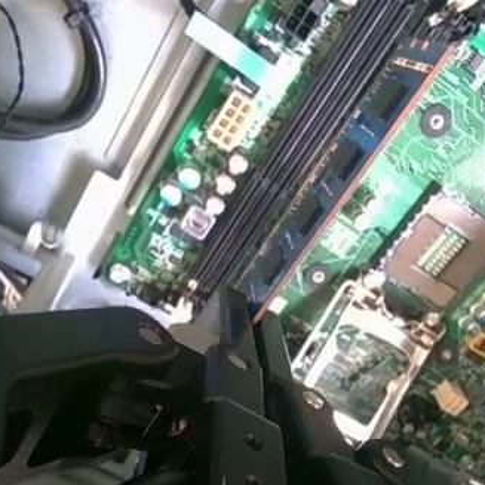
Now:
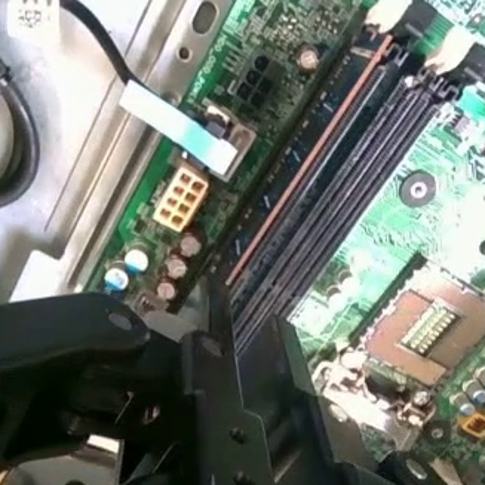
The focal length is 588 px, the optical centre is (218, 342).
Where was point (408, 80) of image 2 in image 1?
[432, 19]
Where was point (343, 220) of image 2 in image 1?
[370, 148]
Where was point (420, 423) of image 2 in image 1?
[431, 343]
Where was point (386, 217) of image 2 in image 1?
[407, 146]
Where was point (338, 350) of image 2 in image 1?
[361, 271]
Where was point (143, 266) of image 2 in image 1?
[193, 184]
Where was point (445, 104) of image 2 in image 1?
[463, 42]
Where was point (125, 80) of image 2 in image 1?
[190, 12]
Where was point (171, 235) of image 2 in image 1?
[219, 158]
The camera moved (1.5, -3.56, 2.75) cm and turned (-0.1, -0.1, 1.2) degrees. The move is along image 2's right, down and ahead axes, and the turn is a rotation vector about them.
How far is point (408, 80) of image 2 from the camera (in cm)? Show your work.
Same point in image 1: (432, 19)
Lens distortion: small
With the camera's turn undone = (432, 19) rotated by (0.1, 0.1, -1.2) degrees = (427, 13)
Disparity in y = 13 - 80 = -67 px
Pixels from centre = 13 - 342 = -329 px
Depth = (focal length * move down - pixels from centre * move ahead) / disparity = (588 * (-3.56) - (-329) * 2.75) / (-67) = (-2093.28 - (-904.75)) / (-67) = -1188.53 / (-67) = 17.7 cm
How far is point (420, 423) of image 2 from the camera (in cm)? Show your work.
Same point in image 1: (431, 343)
Lens distortion: small
With the camera's turn undone = (431, 343) rotated by (0.1, 0.1, -1.2) degrees = (432, 337)
Disparity in y = 337 - 423 = -86 px
Pixels from centre = 337 - 342 = -5 px
Depth = (focal length * move down - pixels from centre * move ahead) / disparity = (588 * (-3.56) - (-5) * 2.75) / (-86) = (-2093.28 - (-13.75)) / (-86) = -2079.53 / (-86) = 24.2 cm
